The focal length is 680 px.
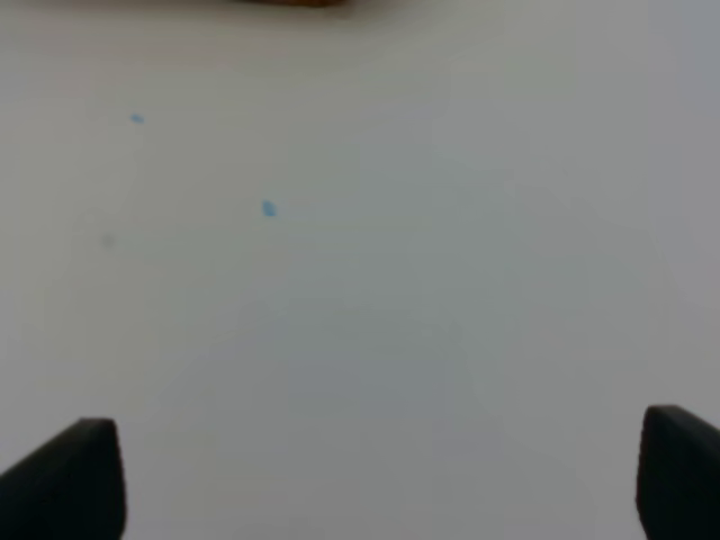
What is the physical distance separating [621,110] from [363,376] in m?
0.256

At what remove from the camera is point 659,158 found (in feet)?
1.450

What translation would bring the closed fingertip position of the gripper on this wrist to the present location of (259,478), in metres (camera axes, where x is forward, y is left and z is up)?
(0.216, 0.054, -0.070)

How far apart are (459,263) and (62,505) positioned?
0.317 metres

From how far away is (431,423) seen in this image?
35.4cm

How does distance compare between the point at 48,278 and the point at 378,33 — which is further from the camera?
the point at 378,33

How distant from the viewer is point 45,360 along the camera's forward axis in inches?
13.90

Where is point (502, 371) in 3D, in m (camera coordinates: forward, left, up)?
(0.369, -0.078, -0.053)

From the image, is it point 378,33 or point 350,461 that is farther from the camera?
point 378,33

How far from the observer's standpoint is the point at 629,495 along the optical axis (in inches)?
13.61

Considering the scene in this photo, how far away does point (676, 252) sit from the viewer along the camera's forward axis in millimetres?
411

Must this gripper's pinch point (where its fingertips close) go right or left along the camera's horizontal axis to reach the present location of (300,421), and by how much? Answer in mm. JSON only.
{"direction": "left", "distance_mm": 35}

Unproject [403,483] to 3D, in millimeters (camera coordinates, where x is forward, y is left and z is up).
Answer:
(340, -22, -104)

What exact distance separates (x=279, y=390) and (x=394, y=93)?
212 millimetres

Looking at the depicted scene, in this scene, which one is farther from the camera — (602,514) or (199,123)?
(199,123)

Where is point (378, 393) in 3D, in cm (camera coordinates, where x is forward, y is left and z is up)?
(35.9, -1.0, -6.3)

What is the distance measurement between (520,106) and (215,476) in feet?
0.980

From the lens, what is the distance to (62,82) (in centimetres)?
42.7

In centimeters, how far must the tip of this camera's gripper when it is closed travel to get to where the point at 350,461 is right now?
23.1

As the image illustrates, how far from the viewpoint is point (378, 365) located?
0.365 m

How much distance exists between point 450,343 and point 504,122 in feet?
0.528

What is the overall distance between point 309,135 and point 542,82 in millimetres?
165

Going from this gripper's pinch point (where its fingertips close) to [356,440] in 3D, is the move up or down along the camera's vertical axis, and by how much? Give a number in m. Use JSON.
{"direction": "down", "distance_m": 0.054}

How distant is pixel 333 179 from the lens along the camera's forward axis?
1.359 feet

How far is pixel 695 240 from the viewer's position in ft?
1.366
